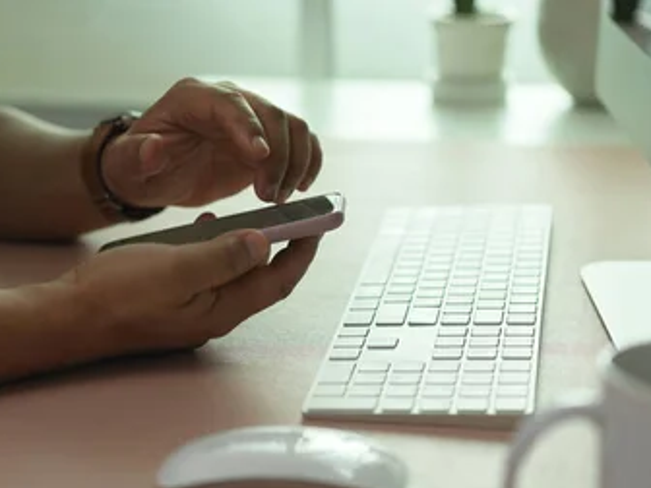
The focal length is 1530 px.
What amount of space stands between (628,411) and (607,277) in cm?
52

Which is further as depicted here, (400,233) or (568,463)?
(400,233)

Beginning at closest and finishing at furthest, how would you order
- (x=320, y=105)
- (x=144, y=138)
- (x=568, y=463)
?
(x=568, y=463), (x=144, y=138), (x=320, y=105)

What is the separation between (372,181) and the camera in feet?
4.42

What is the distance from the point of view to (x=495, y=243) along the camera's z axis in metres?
1.12

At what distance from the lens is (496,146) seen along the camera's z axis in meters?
1.47

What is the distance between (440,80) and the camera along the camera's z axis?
171 centimetres

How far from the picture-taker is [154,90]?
1898 millimetres

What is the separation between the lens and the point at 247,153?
3.33 ft

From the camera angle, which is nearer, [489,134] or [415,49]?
[489,134]

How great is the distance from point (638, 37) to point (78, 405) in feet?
1.50

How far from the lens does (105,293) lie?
87 centimetres

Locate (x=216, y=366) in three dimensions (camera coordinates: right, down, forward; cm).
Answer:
(-6, 7, 90)

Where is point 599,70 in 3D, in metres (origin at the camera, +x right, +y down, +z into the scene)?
(0.21, -0.13, 1.18)

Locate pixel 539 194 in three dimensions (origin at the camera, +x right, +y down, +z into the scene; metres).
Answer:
(0.18, -0.04, 1.30)

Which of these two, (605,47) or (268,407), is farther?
(605,47)

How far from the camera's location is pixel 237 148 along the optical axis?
1070mm

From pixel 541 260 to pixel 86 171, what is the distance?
353mm

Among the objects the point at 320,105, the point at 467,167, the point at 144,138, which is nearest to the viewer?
the point at 144,138

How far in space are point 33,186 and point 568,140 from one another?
1.90ft

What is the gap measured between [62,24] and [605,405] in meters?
1.44

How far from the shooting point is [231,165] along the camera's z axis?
114 cm

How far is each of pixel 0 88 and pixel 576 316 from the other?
3.57 ft
